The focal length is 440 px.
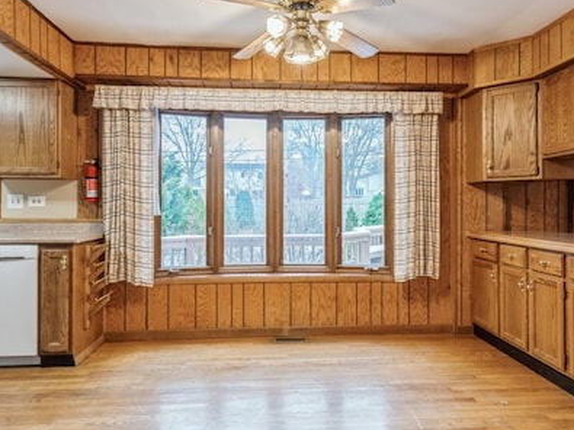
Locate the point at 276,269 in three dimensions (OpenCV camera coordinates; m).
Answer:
(-0.08, 0.47, 3.90)

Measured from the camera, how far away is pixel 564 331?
270 cm

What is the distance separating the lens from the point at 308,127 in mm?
3859

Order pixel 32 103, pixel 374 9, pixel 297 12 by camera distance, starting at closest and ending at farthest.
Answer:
1. pixel 297 12
2. pixel 374 9
3. pixel 32 103

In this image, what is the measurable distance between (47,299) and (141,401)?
42.7 inches

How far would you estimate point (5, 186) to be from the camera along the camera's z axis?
12.1 ft

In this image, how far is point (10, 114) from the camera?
3.34 metres

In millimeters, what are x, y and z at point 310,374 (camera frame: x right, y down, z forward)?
(158, 1047, 3013)

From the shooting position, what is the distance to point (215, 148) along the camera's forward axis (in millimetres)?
3815

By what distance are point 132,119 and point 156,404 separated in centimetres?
209

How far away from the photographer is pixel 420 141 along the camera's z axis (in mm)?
3655

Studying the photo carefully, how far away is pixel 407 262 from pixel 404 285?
0.28 m

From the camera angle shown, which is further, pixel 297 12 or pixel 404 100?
pixel 404 100

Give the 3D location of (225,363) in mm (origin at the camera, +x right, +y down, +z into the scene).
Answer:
(-426, 1041, 3215)

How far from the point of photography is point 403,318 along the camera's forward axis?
3867 millimetres

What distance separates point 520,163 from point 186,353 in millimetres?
2924

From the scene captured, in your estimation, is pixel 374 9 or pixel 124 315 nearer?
pixel 374 9

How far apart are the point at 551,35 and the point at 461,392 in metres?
2.43

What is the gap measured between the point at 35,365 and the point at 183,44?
254 cm

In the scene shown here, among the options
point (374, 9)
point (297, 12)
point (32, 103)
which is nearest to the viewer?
point (297, 12)

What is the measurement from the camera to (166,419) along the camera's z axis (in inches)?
96.7

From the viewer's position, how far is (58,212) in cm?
371

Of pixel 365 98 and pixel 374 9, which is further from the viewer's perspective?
pixel 365 98
